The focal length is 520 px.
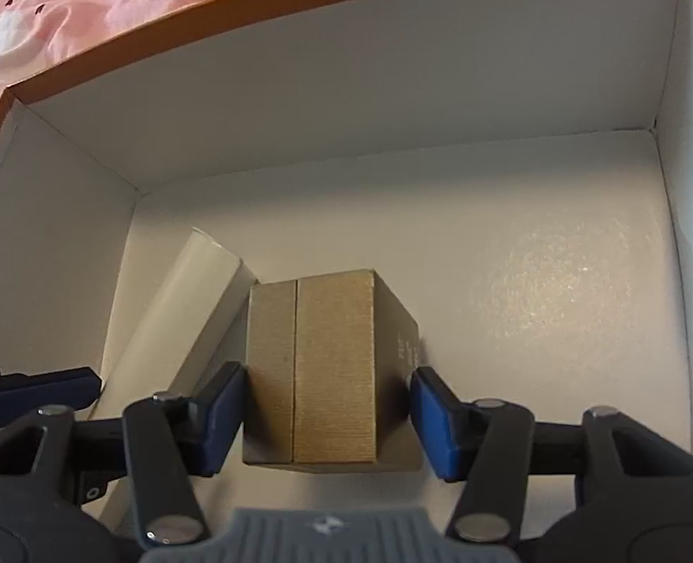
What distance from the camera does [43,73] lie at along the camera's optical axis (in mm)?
196

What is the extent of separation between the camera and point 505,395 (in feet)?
0.658

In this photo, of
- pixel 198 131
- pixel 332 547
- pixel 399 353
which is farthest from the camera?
pixel 198 131

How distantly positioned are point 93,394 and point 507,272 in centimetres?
18.0

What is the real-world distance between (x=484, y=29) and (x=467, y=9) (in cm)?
1.1

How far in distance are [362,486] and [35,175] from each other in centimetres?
22.0

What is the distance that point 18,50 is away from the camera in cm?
37.6

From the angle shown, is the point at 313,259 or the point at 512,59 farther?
the point at 313,259

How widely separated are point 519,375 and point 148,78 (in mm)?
197

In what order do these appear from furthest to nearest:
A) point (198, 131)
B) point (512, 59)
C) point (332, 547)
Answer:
point (198, 131)
point (512, 59)
point (332, 547)

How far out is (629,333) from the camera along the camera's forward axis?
0.188m

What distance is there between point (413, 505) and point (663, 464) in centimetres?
14.1

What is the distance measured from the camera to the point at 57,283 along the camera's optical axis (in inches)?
9.89

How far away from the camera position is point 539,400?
0.195 m

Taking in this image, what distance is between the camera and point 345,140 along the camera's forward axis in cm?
24.2

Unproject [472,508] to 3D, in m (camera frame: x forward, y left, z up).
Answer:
(0.065, -0.017, -0.031)

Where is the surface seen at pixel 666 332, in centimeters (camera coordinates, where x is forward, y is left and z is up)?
(18.1, -12.8, -2.2)

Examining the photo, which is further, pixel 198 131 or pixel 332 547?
pixel 198 131

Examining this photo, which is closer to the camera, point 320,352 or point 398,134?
point 320,352

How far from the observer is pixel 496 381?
0.204 m

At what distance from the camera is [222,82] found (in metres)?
0.204

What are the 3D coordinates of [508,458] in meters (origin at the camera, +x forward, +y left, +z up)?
(0.078, -0.026, -0.028)

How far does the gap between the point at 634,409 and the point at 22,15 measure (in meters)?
0.565
